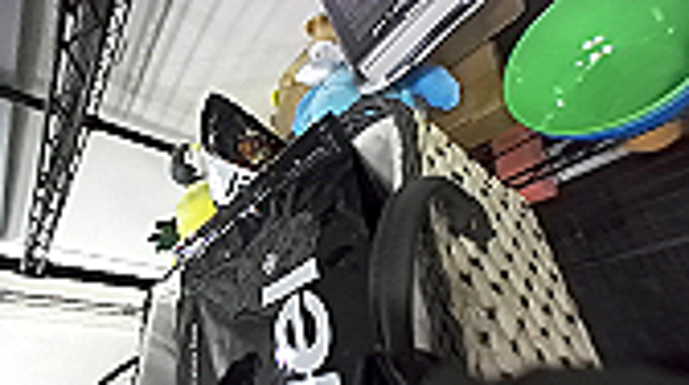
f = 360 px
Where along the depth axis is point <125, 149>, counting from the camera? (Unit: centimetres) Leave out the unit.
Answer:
106.6
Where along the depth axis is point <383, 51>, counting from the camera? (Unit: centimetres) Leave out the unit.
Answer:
35.4
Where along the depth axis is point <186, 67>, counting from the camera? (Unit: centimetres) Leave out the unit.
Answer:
72.6
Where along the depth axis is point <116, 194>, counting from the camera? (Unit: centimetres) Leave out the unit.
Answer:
129.2
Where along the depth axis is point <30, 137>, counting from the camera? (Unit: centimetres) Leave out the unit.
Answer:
83.7
